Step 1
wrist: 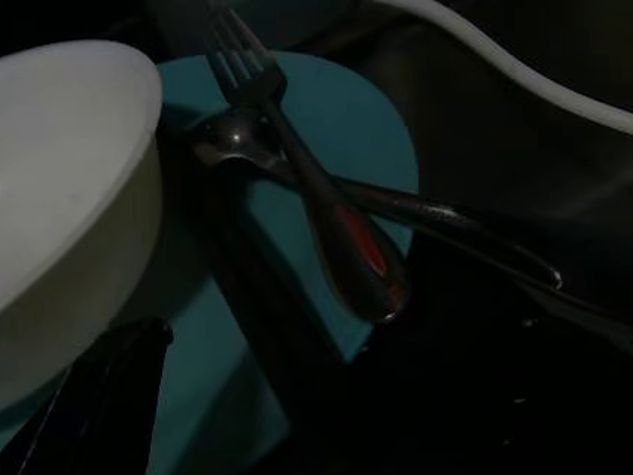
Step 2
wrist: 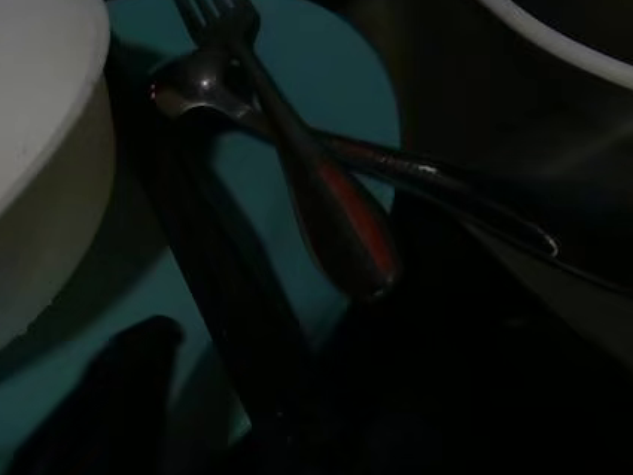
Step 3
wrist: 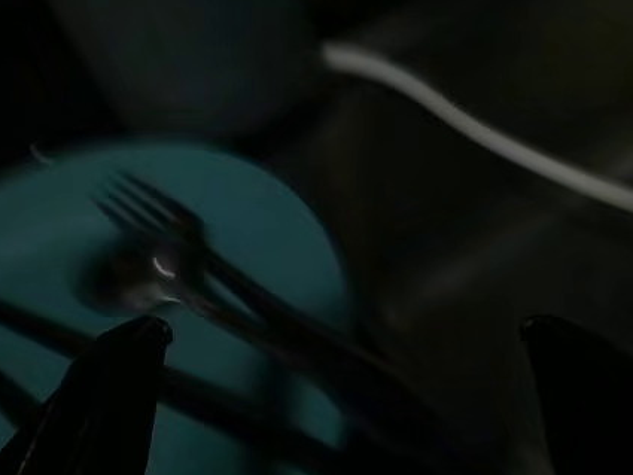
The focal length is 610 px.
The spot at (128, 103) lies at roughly 26.4 centimetres from the camera.
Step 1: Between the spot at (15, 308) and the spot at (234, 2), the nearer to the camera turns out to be the spot at (15, 308).
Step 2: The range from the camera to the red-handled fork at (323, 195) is 12.4 centimetres.
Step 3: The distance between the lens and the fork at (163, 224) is 23.2 centimetres.
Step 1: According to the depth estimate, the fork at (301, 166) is 17.5 centimetres from the camera.
